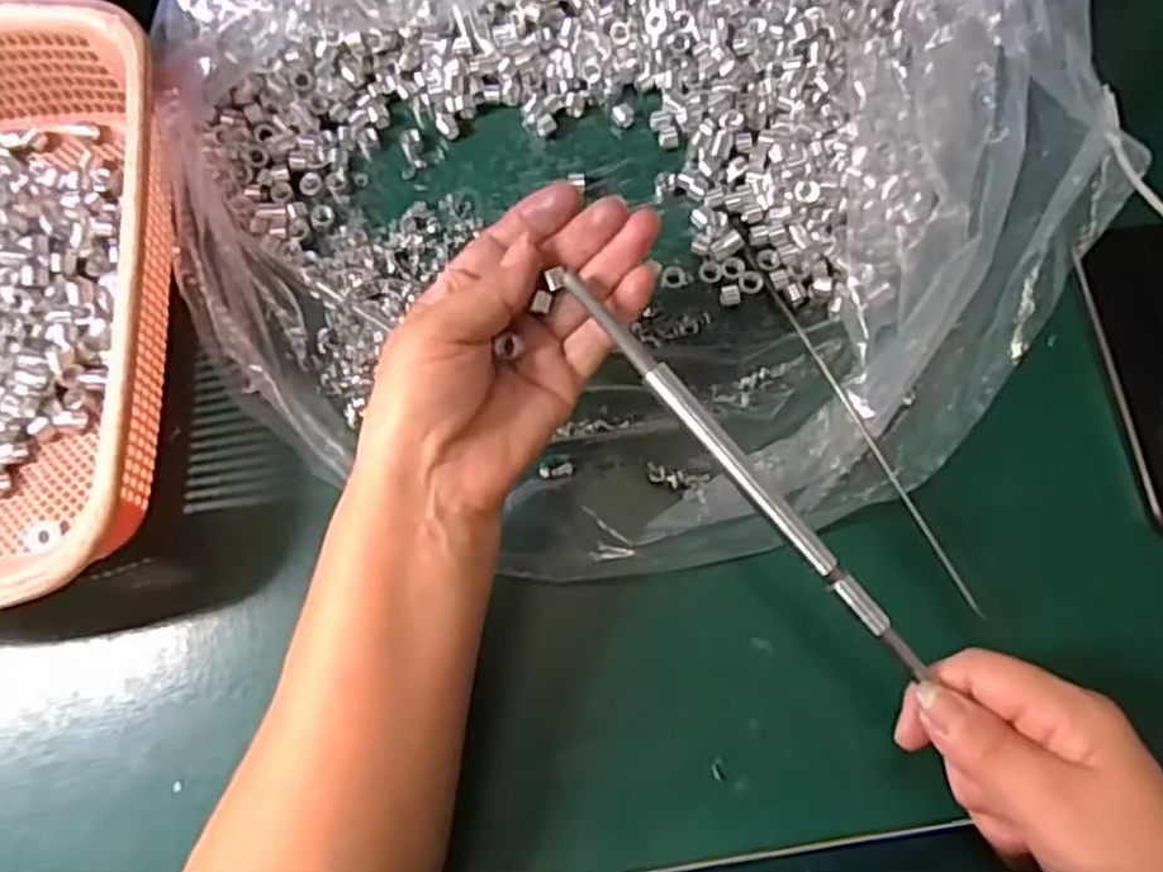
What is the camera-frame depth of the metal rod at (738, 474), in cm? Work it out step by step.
Edge pixels: (555, 269), (930, 674)
Physical size parallel to the image plane ≈ 22.4 cm
Size in pixels = √((930 - 555)² + (674 - 269)²) = 552 px
Focal length ≈ 830 px
Depth = focal length × physical size / size in pixels = 830 × 22.4 / 552 = 33.7 cm
